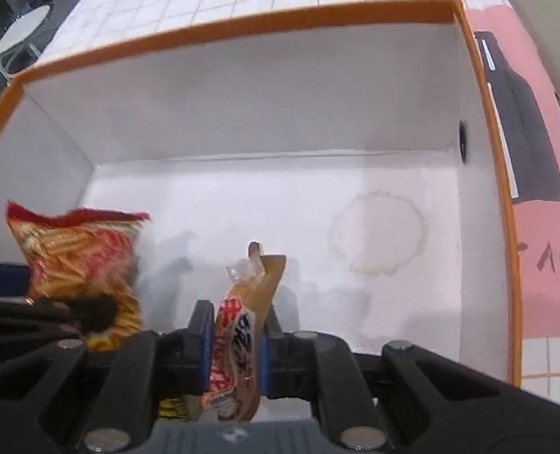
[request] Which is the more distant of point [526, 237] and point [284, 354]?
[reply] Point [526, 237].
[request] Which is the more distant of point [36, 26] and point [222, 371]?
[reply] Point [36, 26].
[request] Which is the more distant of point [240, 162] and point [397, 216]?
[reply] Point [240, 162].
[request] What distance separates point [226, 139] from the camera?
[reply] 29.0 cm, roughly.
